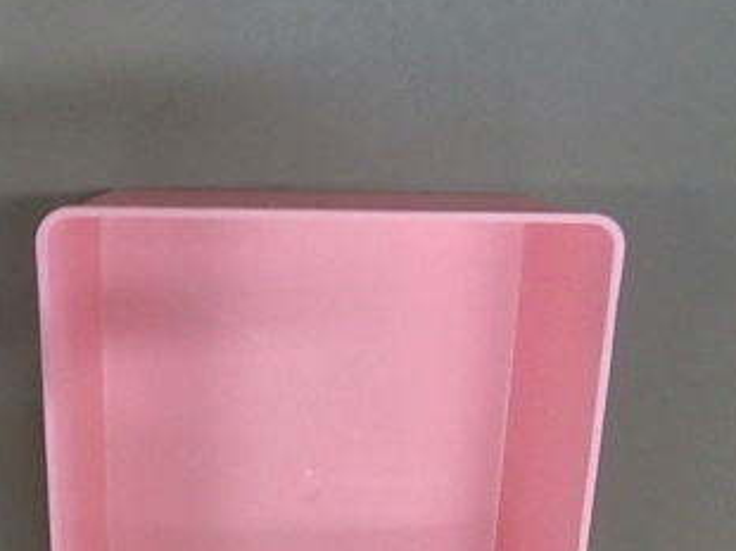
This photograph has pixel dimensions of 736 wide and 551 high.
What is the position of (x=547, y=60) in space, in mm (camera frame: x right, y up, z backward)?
(88, 107, -468)

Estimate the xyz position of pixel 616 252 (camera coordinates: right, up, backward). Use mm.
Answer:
(100, 9, -389)

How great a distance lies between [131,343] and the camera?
0.475 m

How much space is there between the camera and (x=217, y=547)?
51.2cm

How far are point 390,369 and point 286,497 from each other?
0.307 ft

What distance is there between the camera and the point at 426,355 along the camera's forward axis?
497 millimetres

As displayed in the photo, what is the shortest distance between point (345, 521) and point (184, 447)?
0.100 metres

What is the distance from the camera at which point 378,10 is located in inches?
17.72

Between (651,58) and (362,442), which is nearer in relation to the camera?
(651,58)

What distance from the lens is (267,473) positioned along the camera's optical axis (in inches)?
19.82

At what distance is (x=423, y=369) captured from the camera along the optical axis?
499 millimetres

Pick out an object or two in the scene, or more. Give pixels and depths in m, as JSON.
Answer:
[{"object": "pink bin", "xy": [563, 416], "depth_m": 0.442}]

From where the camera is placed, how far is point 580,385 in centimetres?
42.5

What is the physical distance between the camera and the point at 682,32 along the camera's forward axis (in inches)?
18.63

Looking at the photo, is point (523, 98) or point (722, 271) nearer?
point (523, 98)

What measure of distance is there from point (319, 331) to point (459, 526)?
142 mm

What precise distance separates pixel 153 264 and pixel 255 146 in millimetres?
81
